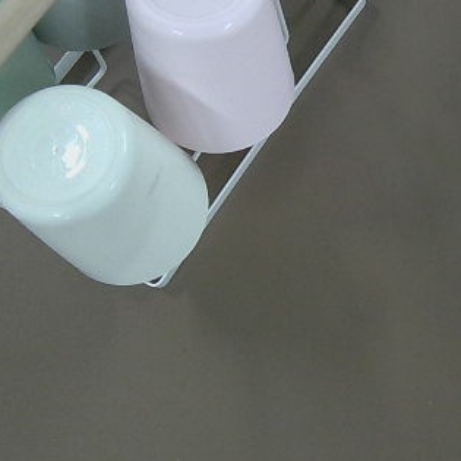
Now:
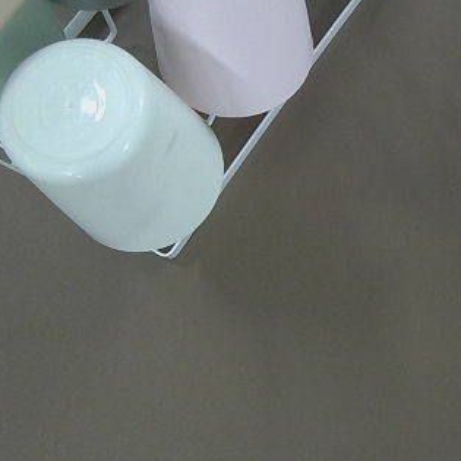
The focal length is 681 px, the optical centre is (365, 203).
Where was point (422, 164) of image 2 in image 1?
[404, 192]
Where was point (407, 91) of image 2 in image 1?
[389, 121]
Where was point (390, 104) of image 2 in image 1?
[372, 134]
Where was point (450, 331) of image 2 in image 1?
[433, 355]
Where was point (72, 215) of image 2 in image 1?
[61, 252]
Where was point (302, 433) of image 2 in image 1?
[289, 458]
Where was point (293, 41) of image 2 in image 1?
[272, 82]
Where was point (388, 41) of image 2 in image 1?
[370, 73]
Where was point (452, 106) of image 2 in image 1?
[434, 135]
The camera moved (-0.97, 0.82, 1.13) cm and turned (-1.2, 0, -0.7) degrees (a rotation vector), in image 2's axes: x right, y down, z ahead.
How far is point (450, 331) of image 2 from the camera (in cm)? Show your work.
Same point in image 1: (433, 355)
Lens distortion: small
With the camera's turn undone = (433, 355) rotated by (1.2, 0, 0.7) degrees = (431, 341)
Shift in x = 431 - 450 = -19 px
Pixels from centre = 431 - 365 = 66 px
Depth = (focal length × move right - pixels from centre × move ahead) / shift = (681 × (-0.97) - 66 × 1.13) / (-19) = (-660.57 - 74.58) / (-19) = -735.15 / (-19) = 38.7 cm
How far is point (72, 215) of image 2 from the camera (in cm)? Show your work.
Same point in image 1: (61, 252)
Lens distortion: small
With the camera's turn undone = (61, 252) rotated by (1.2, 0, 0.7) degrees = (61, 234)
Shift in y = 234 - 215 = 19 px
Pixels from centre = 234 - 203 = 31 px
Depth = (focal length × move down - pixels from centre × move ahead) / shift = (681 × 0.82 - 31 × 1.13) / 19 = (558.42 - 35.03) / 19 = 523.39 / 19 = 27.5 cm
